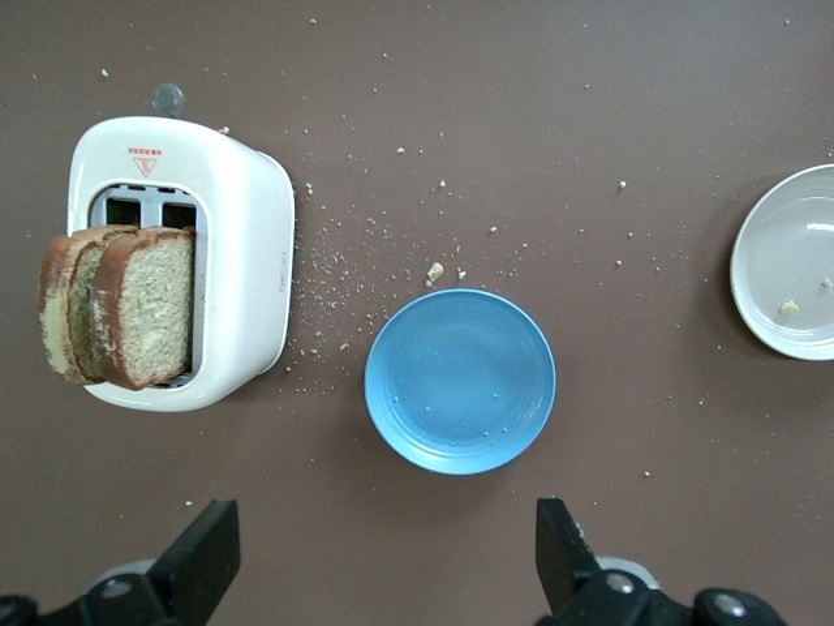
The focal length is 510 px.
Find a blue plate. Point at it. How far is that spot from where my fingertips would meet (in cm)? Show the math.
Where the fingertips would meet: pixel (389, 509), depth ≈ 16.4 cm
Blue plate: pixel (461, 368), depth ≈ 53.9 cm
Ahead = object depth - fingertip depth = 53.9 - 16.4 = 37.5 cm
Right of the fingertips ≈ 5.4 cm
Down from the fingertips ≈ -0.9 cm
Distance = √(ahead² + right² + down²) = √(37.5² + 5.4² + (-0.9)²) = 37.9 cm
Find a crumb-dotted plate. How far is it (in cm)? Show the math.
Position in the image: (783, 253)
Opposite edges: (782, 181), (782, 352)
Span in pixels = 352 - 181 = 171 px
Real span ≈ 17.2 cm
Distance from the camera = focal length · real span / span in pixels = 510 · 17.2 / 171 = 51.3 cm
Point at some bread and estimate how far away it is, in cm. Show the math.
Position in the image: (71, 260)
Opposite edges: (61, 375), (93, 229)
Span in pixels = √((93 - 61)² + (375 - 229)²) = 149 px
Real span ≈ 9.6 cm
Distance from the camera = focal length · real span / span in pixels = 510 · 9.6 / 149 = 32.9 cm
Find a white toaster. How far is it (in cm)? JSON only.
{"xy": [143, 170], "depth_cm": 36.0}
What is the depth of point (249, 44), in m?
0.500
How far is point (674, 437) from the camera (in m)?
0.555
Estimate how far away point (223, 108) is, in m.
0.508
